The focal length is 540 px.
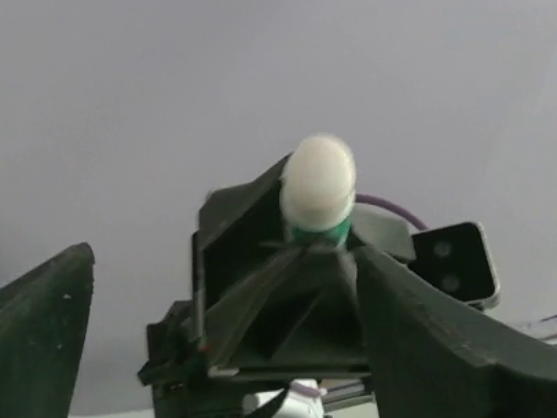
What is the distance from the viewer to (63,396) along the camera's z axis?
0.122m

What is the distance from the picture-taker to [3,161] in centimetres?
69.1

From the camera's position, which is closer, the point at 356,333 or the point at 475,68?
the point at 356,333

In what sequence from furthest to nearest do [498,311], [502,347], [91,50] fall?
[498,311]
[91,50]
[502,347]

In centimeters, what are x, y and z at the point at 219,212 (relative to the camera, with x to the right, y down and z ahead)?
(-2.3, 0.1, 21.1)

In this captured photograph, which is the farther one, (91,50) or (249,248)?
(91,50)

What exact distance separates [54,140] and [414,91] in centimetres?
47.9

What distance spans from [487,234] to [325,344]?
66.0 centimetres

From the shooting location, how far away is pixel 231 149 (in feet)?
2.366

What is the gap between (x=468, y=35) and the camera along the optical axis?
0.693 metres

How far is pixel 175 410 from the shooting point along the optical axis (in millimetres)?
340

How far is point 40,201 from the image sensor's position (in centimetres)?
71.8

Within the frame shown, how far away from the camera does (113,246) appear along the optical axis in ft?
2.478

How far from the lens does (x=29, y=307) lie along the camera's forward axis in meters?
0.102

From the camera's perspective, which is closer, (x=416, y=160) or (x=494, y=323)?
(x=494, y=323)

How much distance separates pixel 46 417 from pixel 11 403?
0.019m

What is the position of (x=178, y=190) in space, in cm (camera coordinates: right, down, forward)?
(-13.8, -2.6, 73.5)

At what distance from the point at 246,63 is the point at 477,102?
31.3 cm

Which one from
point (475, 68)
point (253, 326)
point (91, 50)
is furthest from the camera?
point (475, 68)

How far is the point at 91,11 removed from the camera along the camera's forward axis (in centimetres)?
64.0

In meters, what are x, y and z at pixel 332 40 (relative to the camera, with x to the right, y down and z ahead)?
(0.068, -0.214, 0.682)

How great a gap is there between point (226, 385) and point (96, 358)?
548mm

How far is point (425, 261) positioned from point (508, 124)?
53.7 cm
